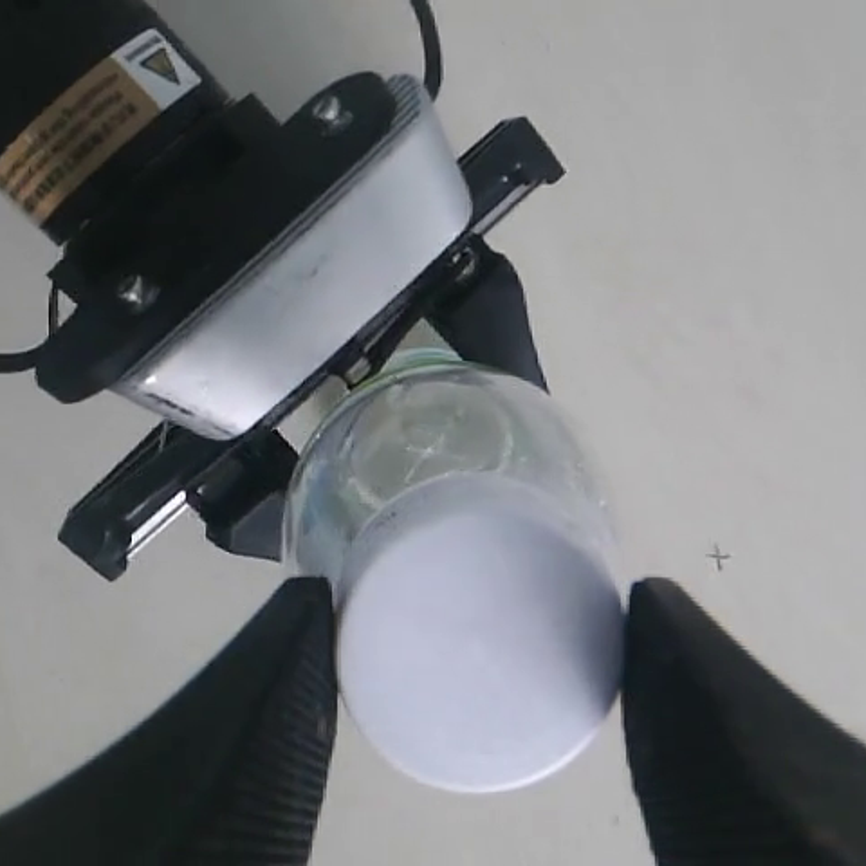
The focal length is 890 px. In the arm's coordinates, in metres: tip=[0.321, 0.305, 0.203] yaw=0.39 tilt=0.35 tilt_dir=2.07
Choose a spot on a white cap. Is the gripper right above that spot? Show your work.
White cap: pixel (477, 648)
Going straight down, the gripper lands at: (488, 482)
Error right in the picture ≈ 0.000 m
Error up in the picture ≈ 0.007 m (measured parallel to the ground, though from here the point appears below the landing spot)
Picture right, in the arm's axes = (cos(yaw), sin(yaw)) = (cos(0.39), sin(0.39)) = (0.925, 0.380)
Picture up, in the arm's axes = (-sin(yaw), cos(yaw)) = (-0.380, 0.925)
Move = error right × picture right + error up × picture up = 0.000 × (0.925, 0.380) + 0.007 × (-0.380, 0.925) = (-0.003, 0.006) m
Goal = tip + move = (0.321, 0.305) + (-0.003, 0.006) = (0.318, 0.311) m
Length of the move = √((-0.003)² + 0.006²) = 0.007 m
Lined up (within 0.02 m)? 0.007 < 0.02, so yes
